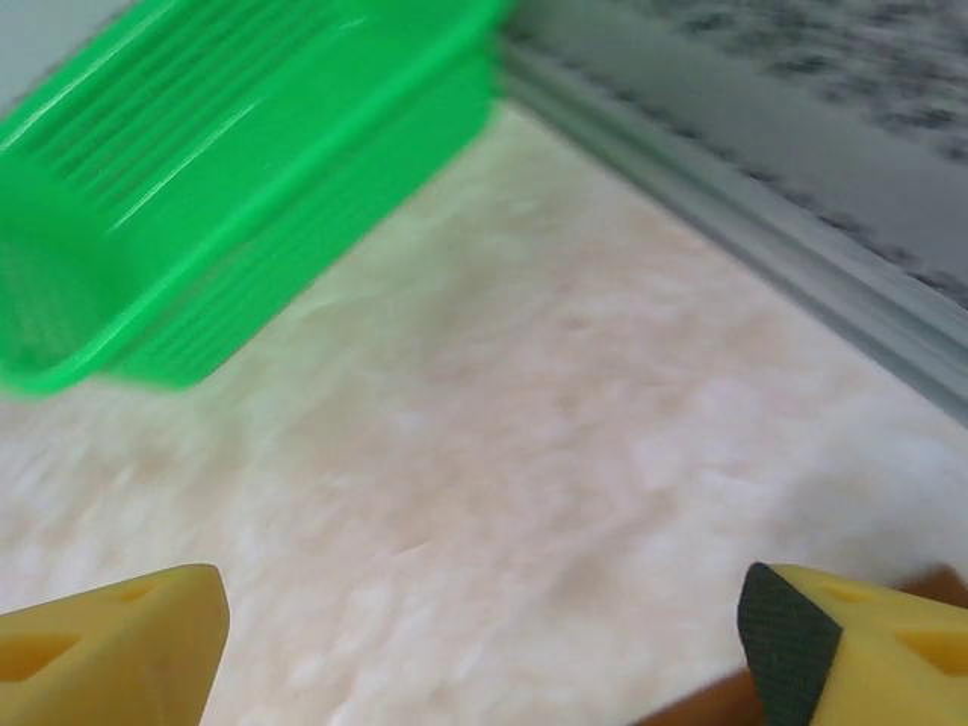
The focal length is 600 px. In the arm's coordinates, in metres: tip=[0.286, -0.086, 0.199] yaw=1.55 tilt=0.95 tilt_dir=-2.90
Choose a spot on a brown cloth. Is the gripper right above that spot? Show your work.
Brown cloth: at (711, 704)
Going straight down, the gripper lands at: (634, 631)
Gap right in the picture ≈ 0.028 m
Gap up in the picture ≈ -0.027 m
Picture right, in the arm's axes = (cos(yaw), sin(yaw)) = (cos(1.55), sin(1.55)) = (0.021, 1.000)
Picture up, in the arm's axes = (-sin(yaw), cos(yaw)) = (-1.000, 0.021)
Move = gap right · picture right + gap up · picture up = 0.028 · (0.021, 1.000) + (-0.027) · (-1.000, 0.021) = (0.028, 0.027) m
Goal = tip + move = (0.286, -0.086) + (0.028, 0.027) = (0.314, -0.059) m
Distance to move = √(0.028² + 0.027²) = 0.039 m
Lined up (within 0.02 m)? 0.039 ≥ 0.02, so no
